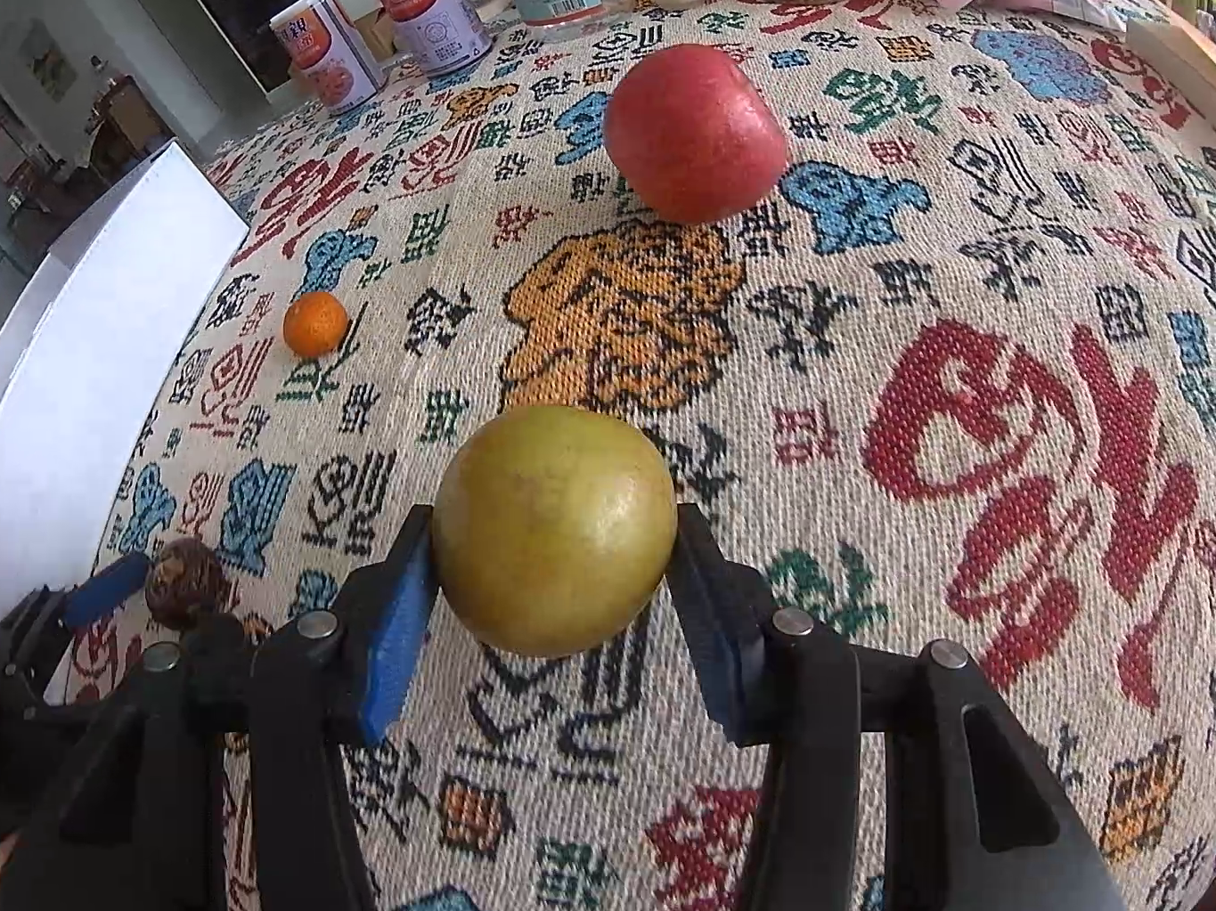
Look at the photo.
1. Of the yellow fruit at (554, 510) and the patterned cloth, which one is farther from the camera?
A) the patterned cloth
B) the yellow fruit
A
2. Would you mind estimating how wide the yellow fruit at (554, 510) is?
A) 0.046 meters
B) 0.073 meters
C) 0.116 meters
A
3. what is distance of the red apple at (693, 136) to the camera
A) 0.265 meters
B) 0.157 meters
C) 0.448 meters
B
